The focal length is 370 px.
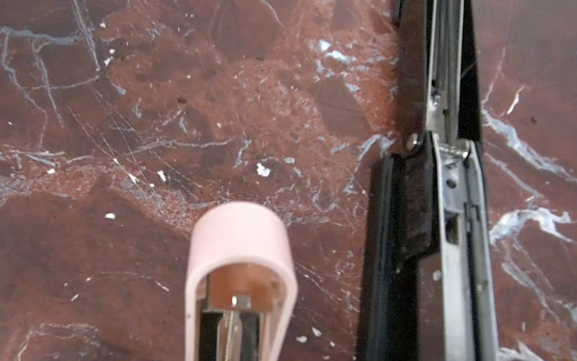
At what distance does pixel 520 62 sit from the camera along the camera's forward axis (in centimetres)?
22.1

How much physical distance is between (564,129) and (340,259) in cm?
13.0

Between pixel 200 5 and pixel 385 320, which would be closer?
pixel 385 320

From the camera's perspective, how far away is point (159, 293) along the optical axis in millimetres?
126

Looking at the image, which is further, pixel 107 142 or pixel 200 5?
pixel 200 5

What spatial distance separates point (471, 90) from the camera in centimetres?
16.4

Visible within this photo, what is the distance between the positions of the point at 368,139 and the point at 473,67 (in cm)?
4.5

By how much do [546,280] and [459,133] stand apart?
0.224 feet

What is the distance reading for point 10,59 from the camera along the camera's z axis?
0.505ft

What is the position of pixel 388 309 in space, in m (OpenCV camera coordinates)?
(0.034, 0.044, 0.136)

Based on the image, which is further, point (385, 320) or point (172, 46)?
point (172, 46)

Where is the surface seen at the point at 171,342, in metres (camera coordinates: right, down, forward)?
(-0.041, 0.053, 0.120)

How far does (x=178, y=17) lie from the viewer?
0.19 m

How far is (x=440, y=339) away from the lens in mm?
116

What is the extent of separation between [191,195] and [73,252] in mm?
50

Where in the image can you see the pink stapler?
(241, 258)

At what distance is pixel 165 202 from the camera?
0.14 meters

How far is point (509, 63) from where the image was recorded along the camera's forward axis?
0.718 ft
